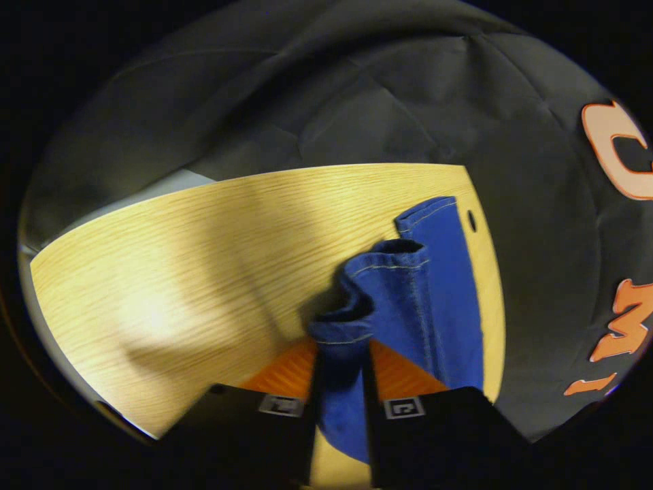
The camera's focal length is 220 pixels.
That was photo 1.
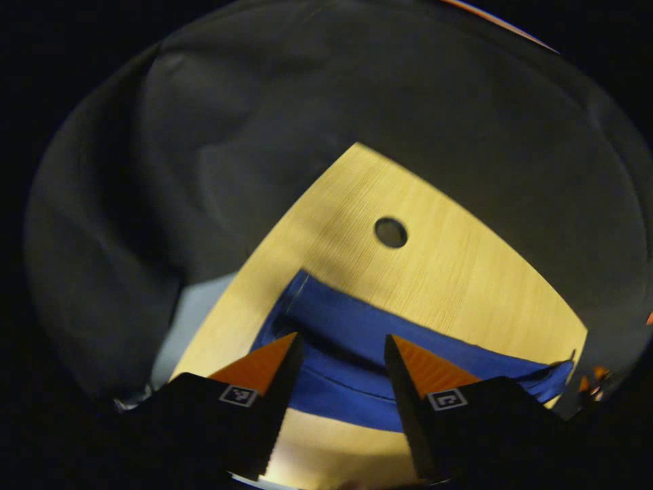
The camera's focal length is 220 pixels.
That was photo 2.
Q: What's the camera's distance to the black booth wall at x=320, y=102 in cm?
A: About 29.5 cm.
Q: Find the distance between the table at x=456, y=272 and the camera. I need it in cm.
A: About 33.0 cm.
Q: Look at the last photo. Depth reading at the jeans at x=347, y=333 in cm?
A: About 26.2 cm.
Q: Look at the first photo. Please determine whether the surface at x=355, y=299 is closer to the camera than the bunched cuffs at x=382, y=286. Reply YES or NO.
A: YES.
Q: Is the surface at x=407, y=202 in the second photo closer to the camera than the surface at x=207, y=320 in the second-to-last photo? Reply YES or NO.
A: NO.
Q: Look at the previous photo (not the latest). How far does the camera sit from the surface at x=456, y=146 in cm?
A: About 48.1 cm.
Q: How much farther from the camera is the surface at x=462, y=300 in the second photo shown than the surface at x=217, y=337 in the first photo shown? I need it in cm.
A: 20.2 cm.
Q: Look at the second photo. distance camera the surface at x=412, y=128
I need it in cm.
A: About 25.9 cm.
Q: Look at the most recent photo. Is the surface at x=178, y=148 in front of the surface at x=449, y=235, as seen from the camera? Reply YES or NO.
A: NO.
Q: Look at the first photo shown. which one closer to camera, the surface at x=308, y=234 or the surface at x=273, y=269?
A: The surface at x=273, y=269.
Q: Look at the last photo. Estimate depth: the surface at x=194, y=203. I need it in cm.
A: About 61.2 cm.
